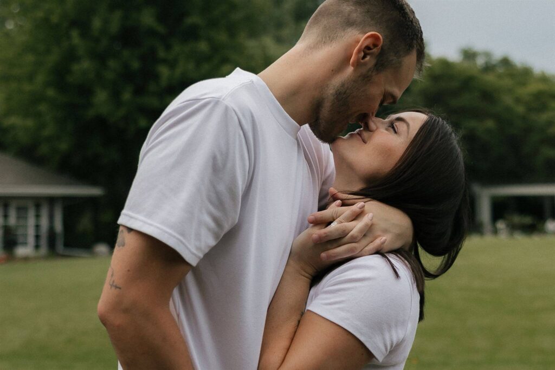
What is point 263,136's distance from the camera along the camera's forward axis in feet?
6.78

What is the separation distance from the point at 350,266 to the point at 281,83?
2.28 ft

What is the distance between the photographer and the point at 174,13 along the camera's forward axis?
30.0m

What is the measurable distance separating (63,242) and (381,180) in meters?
33.1

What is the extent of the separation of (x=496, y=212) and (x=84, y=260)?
4255 cm

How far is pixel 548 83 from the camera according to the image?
59531 mm

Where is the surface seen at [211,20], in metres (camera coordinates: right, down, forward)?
(-3.09, -7.74, 30.44)

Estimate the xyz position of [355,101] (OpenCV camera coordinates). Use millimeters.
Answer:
(292, -313, 2416)

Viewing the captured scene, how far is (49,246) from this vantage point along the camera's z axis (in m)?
30.9

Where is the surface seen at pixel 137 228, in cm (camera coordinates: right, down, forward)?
(-39, 12, 182)

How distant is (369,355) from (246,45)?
30.6 metres

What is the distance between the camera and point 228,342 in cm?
209

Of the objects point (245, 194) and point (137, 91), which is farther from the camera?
point (137, 91)

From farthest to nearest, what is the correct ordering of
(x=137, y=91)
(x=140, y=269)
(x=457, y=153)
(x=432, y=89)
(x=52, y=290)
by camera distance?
(x=432, y=89), (x=137, y=91), (x=52, y=290), (x=457, y=153), (x=140, y=269)

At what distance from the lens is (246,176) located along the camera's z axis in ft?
6.44

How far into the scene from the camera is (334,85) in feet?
7.71

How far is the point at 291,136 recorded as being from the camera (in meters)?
2.27

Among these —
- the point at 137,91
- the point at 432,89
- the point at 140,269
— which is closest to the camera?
the point at 140,269

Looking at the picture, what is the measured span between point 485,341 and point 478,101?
43268mm

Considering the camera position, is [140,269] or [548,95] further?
[548,95]

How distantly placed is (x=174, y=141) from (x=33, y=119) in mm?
32541

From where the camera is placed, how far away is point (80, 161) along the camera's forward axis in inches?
1375
